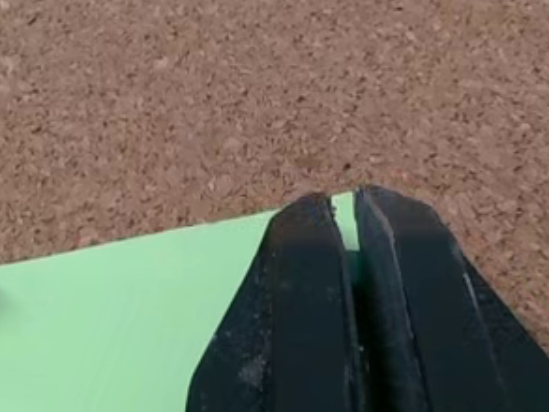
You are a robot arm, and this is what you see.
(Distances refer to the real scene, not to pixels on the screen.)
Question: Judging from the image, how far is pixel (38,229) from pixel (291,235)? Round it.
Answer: About 6 cm.

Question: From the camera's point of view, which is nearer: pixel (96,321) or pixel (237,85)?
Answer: Pixel (96,321).

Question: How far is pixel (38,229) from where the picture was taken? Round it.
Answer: About 13 cm.

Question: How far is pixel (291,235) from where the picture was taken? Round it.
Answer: About 8 cm.

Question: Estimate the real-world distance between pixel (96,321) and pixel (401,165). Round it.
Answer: About 5 cm.

